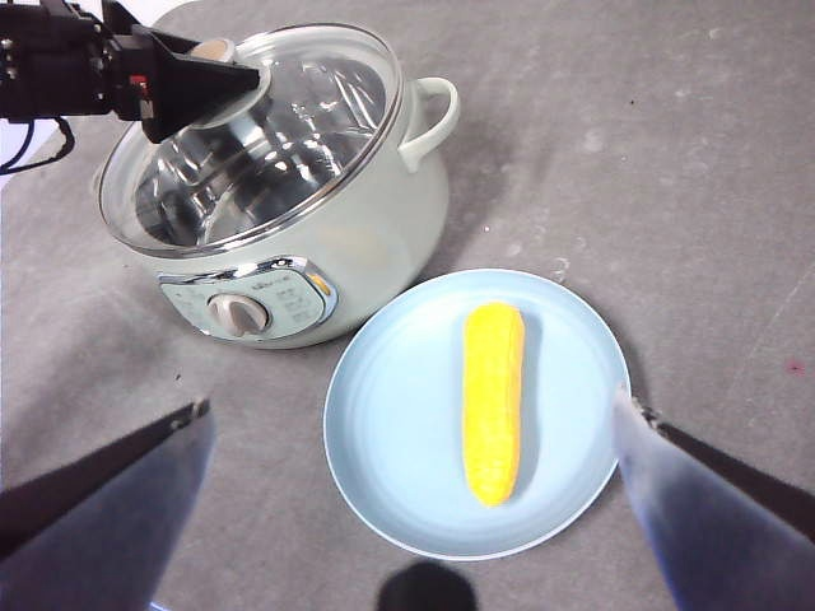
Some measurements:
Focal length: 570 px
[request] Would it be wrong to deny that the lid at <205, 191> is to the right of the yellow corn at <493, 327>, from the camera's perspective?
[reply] no
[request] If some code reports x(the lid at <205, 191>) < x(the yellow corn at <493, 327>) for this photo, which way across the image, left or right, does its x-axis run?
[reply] right
